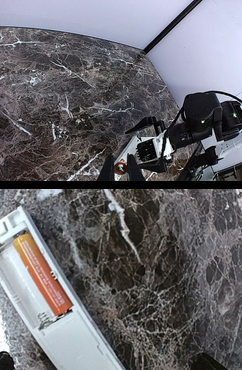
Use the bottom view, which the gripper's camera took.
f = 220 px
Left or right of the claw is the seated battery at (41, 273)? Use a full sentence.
With the gripper as reference, the seated battery at (41, 273) sits to the left.
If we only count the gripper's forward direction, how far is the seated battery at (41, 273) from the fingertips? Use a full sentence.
The along-axis distance from the fingertips to the seated battery at (41, 273) works out to 2.7cm.
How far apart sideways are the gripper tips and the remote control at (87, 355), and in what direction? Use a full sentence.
Taken left-right from the claw, the remote control at (87, 355) is located 0.9cm left.
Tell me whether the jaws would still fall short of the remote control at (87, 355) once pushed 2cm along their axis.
nope
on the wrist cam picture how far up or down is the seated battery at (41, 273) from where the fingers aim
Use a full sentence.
In the wrist camera image, the vertical offset of the seated battery at (41, 273) from the gripper's pointing line is 3.6cm up.
